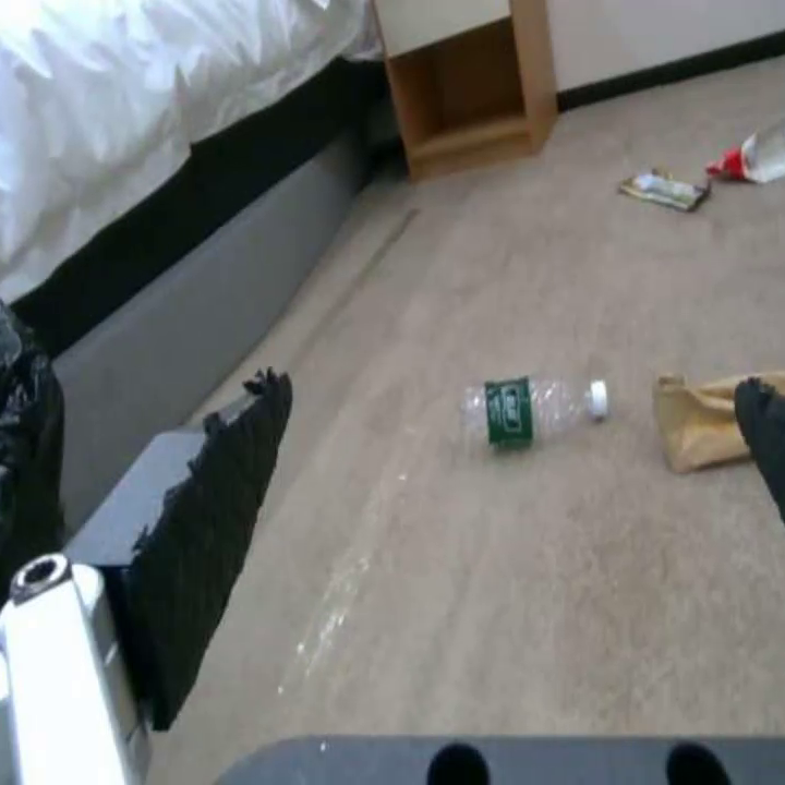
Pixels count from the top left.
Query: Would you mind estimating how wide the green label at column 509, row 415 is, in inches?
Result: 2.0 in
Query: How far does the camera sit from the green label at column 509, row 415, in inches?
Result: 25.0 in
